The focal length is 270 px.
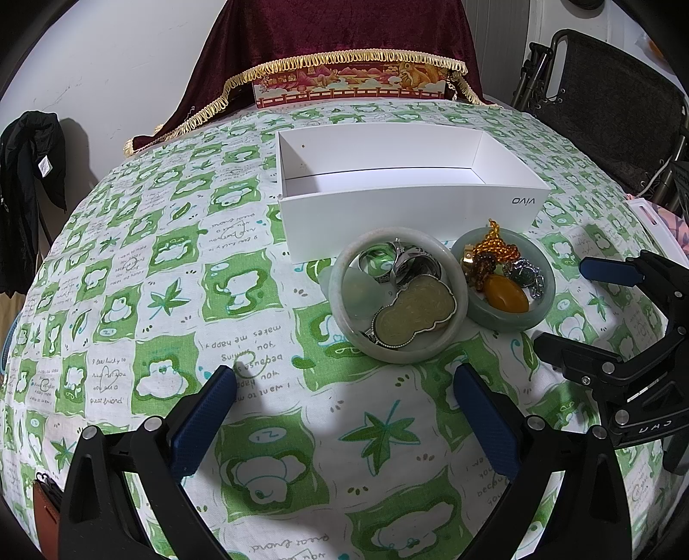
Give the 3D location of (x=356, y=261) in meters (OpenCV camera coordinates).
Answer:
(0.006, -0.018, 0.151)

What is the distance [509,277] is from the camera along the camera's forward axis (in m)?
0.138

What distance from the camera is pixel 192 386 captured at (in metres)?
0.104

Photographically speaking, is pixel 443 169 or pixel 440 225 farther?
pixel 443 169

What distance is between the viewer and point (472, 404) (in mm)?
88

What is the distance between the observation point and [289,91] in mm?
396

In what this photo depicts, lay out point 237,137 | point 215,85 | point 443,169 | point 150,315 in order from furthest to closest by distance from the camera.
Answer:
1. point 215,85
2. point 237,137
3. point 443,169
4. point 150,315

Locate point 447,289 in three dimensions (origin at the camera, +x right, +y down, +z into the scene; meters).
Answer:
(0.051, -0.002, 0.126)

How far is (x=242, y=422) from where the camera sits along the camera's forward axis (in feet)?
0.319

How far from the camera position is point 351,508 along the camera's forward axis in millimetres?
77

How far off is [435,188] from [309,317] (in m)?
0.093

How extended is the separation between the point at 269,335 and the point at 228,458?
0.061 metres

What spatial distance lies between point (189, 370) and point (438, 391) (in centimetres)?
11.7

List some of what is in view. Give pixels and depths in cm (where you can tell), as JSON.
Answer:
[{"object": "folded chair", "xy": [611, 107]}, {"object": "greener bangle", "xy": [538, 310]}, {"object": "amber stone", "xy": [506, 297], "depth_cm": 12.6}, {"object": "brown pouch", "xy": [43, 504]}, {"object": "pale bangle", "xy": [344, 310]}, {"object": "maroon fringed cloth", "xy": [344, 38]}]

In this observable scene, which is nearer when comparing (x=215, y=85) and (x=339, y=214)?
(x=339, y=214)

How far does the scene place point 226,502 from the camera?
0.074 metres

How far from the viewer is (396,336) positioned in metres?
0.121

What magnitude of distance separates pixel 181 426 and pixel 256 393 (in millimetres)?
44
